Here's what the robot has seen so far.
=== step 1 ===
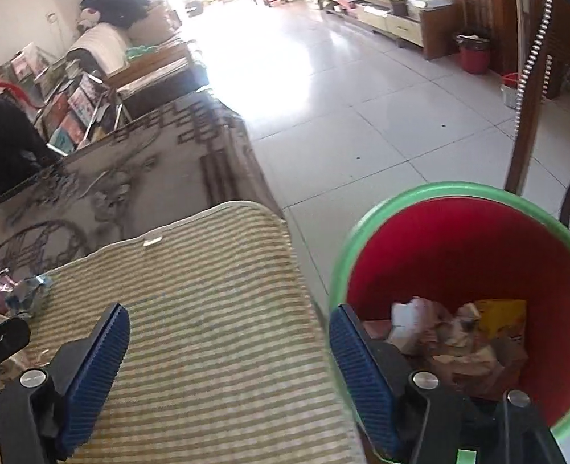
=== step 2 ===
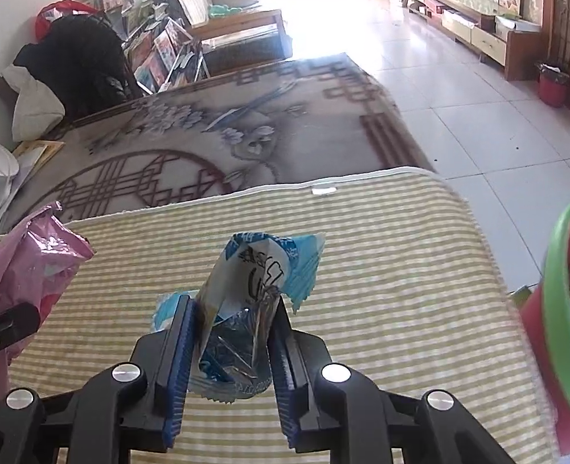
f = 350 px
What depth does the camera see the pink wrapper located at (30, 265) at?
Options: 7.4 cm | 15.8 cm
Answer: 15.8 cm
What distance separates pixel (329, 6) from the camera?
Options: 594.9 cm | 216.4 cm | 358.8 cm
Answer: 358.8 cm
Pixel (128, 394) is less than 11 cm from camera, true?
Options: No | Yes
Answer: Yes
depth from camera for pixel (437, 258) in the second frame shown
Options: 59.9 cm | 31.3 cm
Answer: 31.3 cm
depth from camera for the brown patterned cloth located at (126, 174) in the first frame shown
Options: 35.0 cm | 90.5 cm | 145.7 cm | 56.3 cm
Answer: 56.3 cm
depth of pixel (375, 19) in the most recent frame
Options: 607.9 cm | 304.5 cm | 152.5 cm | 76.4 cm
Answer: 304.5 cm
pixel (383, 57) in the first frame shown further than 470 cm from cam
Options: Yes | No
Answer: No
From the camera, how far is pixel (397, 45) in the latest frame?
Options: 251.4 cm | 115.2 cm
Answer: 251.4 cm
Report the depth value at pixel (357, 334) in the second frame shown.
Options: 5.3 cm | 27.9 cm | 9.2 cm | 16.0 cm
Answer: 27.9 cm
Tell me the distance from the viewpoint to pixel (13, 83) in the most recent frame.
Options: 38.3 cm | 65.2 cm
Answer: 65.2 cm
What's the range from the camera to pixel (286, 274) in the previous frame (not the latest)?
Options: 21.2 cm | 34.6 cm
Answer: 34.6 cm
